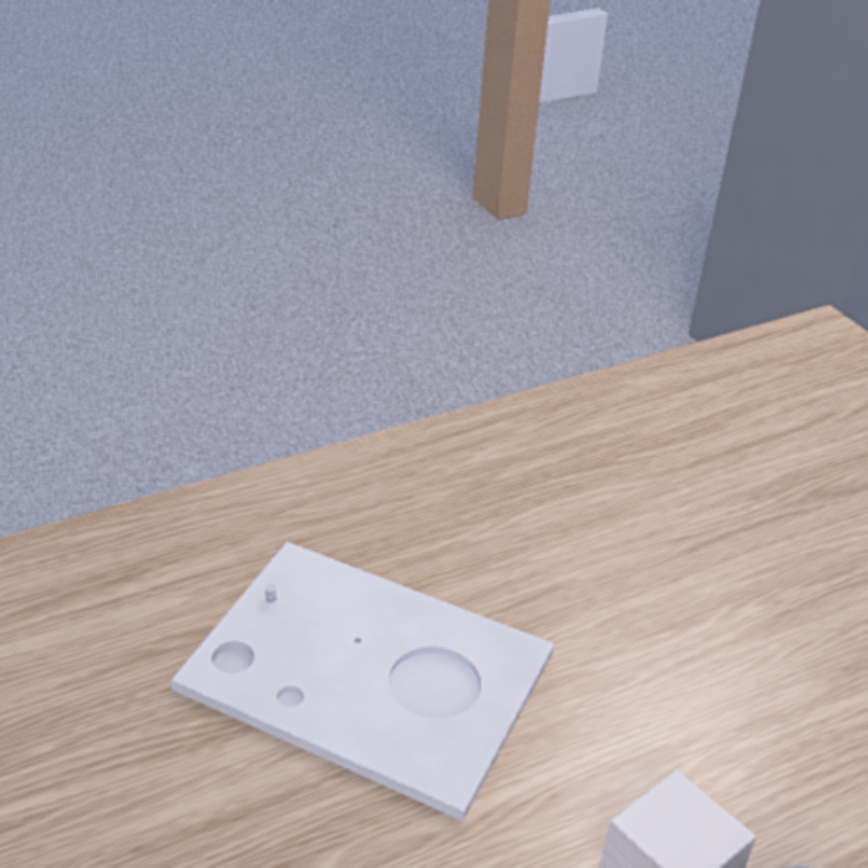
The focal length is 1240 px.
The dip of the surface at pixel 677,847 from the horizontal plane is 0 degrees.
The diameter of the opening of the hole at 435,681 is 51 millimeters.
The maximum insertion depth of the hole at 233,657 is 7 millimeters.
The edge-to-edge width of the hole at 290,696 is 15 millimeters.
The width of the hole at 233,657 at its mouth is 24 millimeters.
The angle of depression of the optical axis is 38 degrees.
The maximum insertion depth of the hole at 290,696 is 4 millimeters.
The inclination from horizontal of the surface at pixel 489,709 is 0 degrees.
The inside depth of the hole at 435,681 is 5 millimeters.
